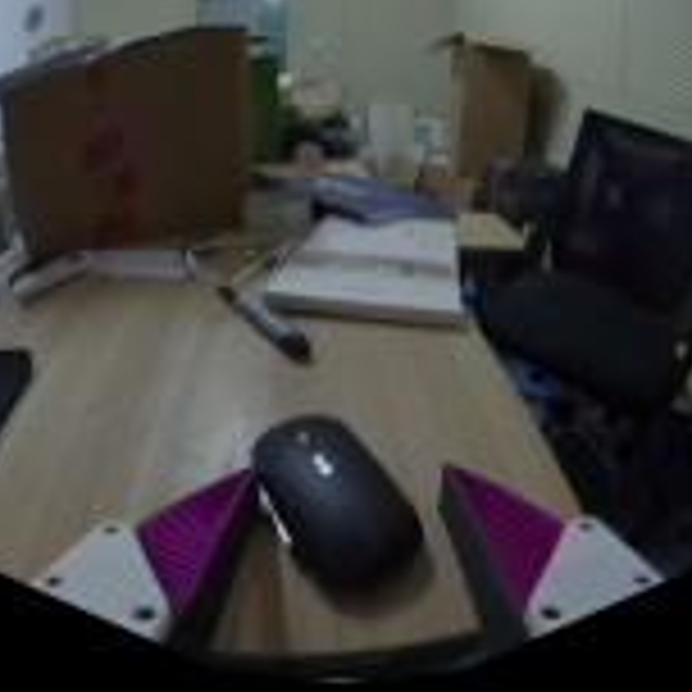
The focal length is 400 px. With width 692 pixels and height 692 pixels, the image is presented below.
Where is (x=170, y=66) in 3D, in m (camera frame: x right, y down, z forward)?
(-0.235, -0.370, 0.394)

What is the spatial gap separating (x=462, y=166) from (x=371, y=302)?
1.865m

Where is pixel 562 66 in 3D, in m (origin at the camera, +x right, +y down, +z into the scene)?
(1.084, -1.361, 1.368)

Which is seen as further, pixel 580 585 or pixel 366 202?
pixel 366 202

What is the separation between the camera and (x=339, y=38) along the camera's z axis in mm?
2754

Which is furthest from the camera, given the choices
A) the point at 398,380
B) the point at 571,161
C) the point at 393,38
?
the point at 393,38

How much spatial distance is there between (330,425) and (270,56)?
1.018m

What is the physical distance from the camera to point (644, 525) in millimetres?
786

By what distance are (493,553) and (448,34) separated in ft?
13.192

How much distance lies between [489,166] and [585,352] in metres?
1.193

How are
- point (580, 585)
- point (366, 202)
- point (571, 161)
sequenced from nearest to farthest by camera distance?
point (580, 585)
point (366, 202)
point (571, 161)

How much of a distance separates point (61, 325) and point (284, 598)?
1.167ft

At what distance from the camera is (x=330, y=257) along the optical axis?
0.408 metres

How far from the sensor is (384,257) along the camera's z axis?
0.409m

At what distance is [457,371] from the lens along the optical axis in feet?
0.943

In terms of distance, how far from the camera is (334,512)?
161 mm

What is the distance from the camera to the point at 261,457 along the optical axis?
0.193m

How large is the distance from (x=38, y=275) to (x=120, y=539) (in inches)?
19.75

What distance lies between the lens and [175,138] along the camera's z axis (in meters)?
0.456

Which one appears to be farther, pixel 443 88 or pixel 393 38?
pixel 443 88

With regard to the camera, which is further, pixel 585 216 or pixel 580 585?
pixel 585 216

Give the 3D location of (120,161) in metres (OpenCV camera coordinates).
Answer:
(-0.319, -0.255, 0.451)

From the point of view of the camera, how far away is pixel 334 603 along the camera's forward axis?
151 mm
